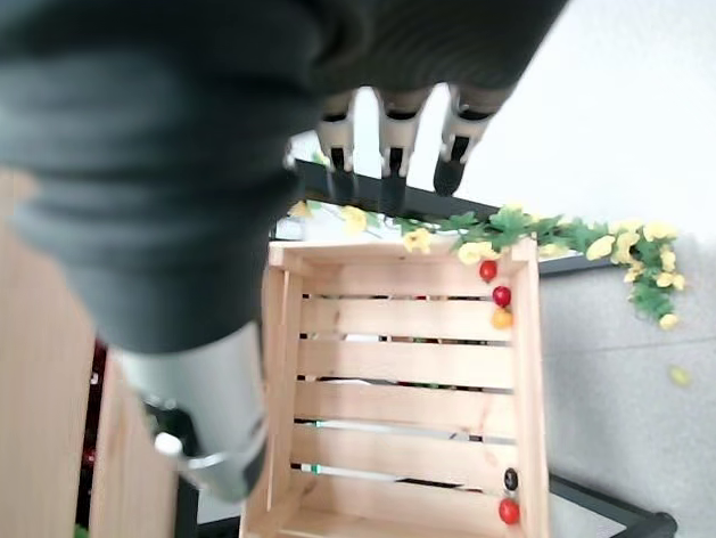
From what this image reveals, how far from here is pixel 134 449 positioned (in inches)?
8.60

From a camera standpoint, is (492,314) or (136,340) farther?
(492,314)

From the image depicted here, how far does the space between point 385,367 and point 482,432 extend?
16.5 cm

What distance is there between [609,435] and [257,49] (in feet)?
2.988

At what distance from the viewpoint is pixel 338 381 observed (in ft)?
1.883

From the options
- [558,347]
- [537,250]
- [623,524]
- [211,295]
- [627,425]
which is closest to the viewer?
[211,295]

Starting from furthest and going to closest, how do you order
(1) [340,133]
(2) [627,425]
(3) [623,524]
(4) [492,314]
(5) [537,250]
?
(2) [627,425] > (3) [623,524] > (4) [492,314] > (5) [537,250] > (1) [340,133]

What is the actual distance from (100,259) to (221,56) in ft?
0.123

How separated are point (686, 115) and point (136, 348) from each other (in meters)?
0.988

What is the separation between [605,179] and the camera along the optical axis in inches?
32.53

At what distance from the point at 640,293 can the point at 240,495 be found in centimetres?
81.6

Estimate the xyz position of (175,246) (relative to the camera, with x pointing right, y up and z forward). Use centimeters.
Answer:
(-3.0, 0.4, 5.8)

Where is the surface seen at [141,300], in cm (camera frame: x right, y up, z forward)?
(-3.8, -0.6, 6.2)

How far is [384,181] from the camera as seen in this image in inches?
6.79

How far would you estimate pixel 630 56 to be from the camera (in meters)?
0.844

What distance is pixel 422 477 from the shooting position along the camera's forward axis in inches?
20.49

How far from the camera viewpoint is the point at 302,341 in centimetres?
59.9

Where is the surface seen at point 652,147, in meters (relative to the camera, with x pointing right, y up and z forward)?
(0.588, 0.241, 0.764)

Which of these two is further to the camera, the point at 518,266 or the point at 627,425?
the point at 627,425

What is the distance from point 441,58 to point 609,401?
2.846 ft

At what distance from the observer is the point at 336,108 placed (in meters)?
0.123

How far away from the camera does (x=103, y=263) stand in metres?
0.059

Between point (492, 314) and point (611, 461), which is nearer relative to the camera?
point (492, 314)
